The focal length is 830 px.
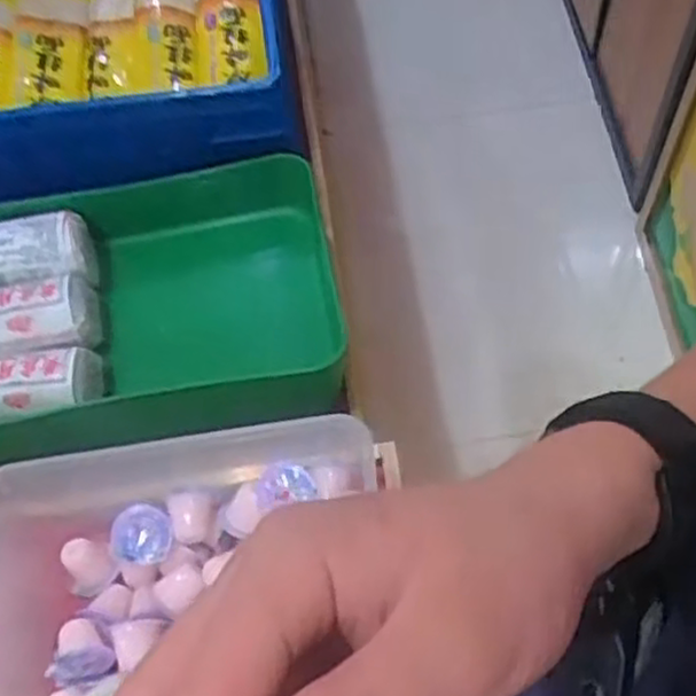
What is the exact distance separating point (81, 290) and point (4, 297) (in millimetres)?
74

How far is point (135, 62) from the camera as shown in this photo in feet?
3.269

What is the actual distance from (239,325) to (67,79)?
34.7 centimetres

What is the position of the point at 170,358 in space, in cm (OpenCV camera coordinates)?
(-19.2, 1.2, 91.8)

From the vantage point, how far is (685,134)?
1410 millimetres

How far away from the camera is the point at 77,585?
2.326ft

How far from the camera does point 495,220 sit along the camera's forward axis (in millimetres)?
1834

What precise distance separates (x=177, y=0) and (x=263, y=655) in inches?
39.54

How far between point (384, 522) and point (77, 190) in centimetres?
84.8

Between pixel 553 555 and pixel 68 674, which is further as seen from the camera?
pixel 68 674

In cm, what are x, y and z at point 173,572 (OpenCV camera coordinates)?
(-14.5, 18.7, 69.0)

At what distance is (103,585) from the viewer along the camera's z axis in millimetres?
703

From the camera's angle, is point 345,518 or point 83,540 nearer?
point 345,518

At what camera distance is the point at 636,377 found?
1.575 meters

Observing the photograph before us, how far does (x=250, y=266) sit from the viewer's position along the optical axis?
37.01 inches

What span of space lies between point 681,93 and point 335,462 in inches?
41.54

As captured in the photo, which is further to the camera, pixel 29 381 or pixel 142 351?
pixel 142 351

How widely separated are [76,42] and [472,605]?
1.001m

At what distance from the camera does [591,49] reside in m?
1.960

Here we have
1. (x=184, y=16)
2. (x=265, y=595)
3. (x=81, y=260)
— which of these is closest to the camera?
(x=265, y=595)

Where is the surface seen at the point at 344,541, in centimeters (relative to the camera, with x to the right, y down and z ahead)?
(-0.1, 4.5, 19.1)

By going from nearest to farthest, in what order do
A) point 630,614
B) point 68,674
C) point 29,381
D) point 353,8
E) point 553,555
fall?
point 553,555
point 630,614
point 68,674
point 29,381
point 353,8

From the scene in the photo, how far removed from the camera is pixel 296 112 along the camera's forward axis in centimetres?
93.1
